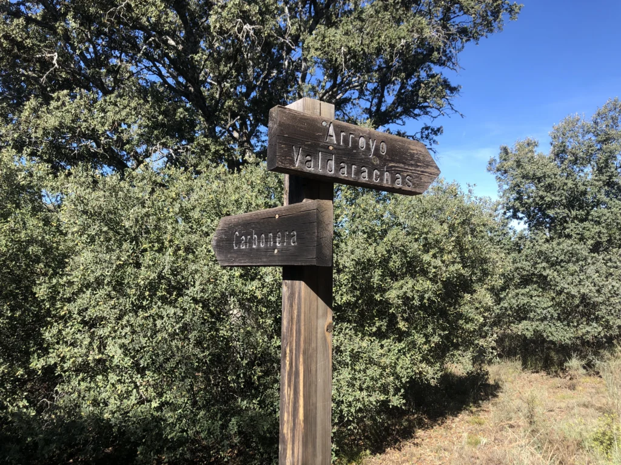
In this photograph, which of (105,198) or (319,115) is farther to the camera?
(105,198)

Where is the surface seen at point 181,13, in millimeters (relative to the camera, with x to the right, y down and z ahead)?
(-3551, -6013, 11023)

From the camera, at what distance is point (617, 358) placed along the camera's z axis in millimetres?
10102

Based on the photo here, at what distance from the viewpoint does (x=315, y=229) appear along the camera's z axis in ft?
5.60

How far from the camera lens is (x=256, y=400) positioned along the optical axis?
5125 millimetres

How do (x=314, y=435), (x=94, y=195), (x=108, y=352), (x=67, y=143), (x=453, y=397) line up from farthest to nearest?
1. (x=67, y=143)
2. (x=453, y=397)
3. (x=94, y=195)
4. (x=108, y=352)
5. (x=314, y=435)

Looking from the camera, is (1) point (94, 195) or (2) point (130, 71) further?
(2) point (130, 71)

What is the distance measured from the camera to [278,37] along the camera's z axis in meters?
12.0

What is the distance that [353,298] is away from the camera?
582 cm

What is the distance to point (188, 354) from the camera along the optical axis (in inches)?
188

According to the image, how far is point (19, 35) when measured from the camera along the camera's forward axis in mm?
10375

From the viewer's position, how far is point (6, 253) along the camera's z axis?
541 centimetres

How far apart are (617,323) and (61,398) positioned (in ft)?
38.2

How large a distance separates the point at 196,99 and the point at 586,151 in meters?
13.5

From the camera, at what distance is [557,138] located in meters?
15.1

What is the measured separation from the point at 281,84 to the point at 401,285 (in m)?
8.32

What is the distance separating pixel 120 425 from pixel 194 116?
9230mm

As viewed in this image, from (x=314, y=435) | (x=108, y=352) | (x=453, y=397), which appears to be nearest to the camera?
(x=314, y=435)

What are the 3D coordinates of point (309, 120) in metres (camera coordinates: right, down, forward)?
(0.00, -0.50, 1.78)

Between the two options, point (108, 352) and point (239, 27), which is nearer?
point (108, 352)

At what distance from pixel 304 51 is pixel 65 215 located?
8.53 m

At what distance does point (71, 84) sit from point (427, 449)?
13.0 metres

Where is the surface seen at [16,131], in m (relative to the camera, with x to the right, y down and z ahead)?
(-7.33, -2.52, 10.03)
